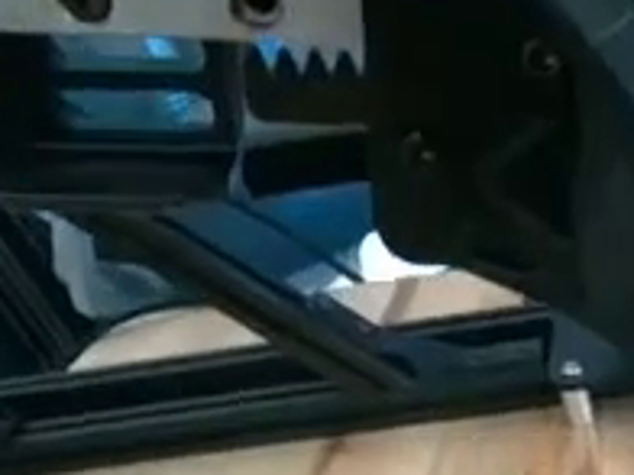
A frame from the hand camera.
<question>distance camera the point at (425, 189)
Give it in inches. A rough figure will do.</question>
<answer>approx. 5 in</answer>
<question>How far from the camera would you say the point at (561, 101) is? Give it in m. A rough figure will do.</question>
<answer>approx. 0.13 m</answer>
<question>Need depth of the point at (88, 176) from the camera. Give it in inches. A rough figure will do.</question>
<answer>approx. 6 in</answer>
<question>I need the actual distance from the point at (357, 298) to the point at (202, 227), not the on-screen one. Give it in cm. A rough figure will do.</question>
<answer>approx. 17 cm</answer>
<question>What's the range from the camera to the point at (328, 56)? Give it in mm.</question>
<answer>approx. 145 mm</answer>
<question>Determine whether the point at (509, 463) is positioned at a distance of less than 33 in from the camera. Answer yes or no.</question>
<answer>yes</answer>
